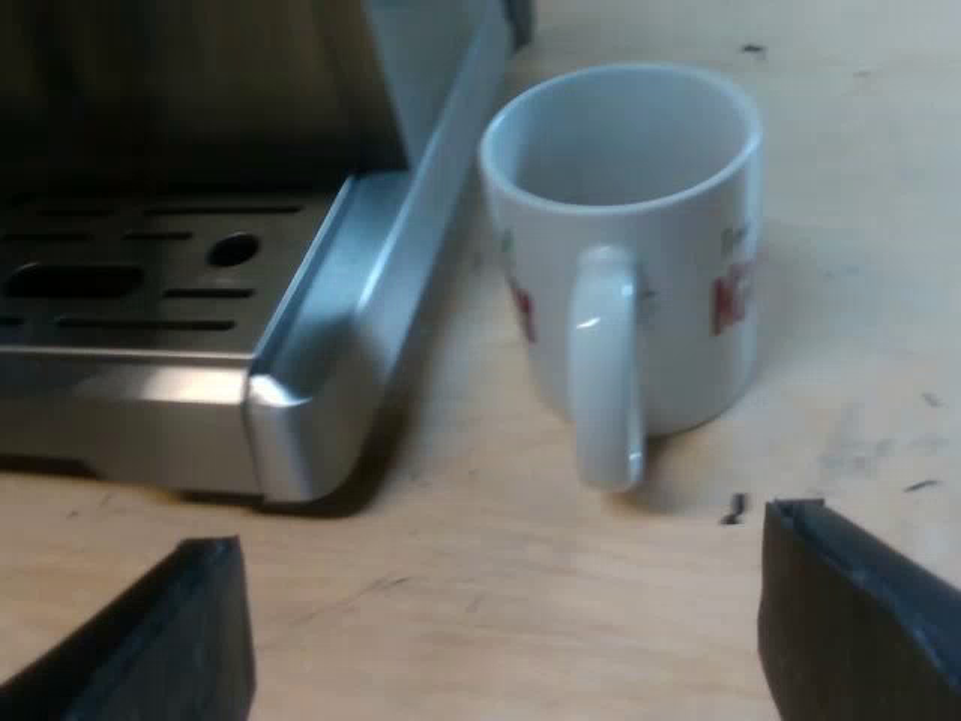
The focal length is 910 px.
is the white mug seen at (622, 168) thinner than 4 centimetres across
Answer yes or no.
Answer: No.
